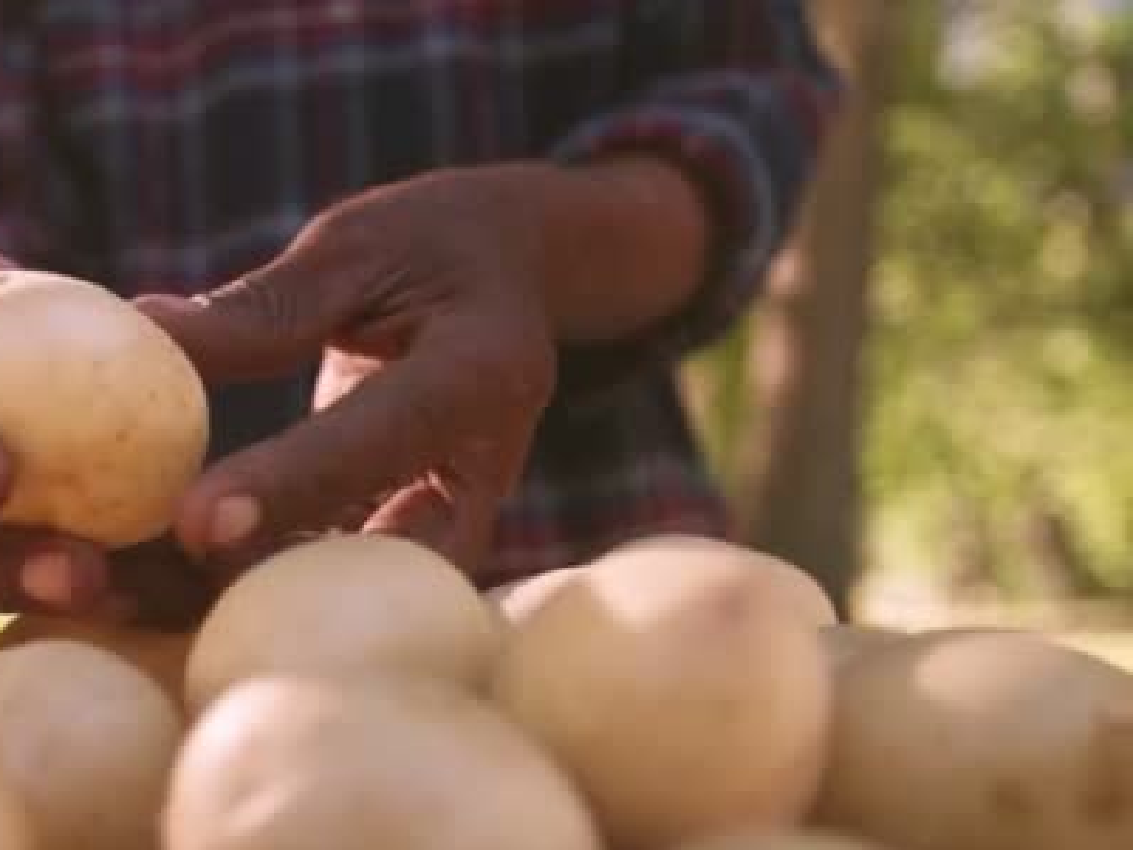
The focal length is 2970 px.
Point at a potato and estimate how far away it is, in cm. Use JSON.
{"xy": [673, 698], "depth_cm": 64.6}
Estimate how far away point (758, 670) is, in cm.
64.5
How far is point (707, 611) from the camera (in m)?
0.651
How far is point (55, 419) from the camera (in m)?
0.838
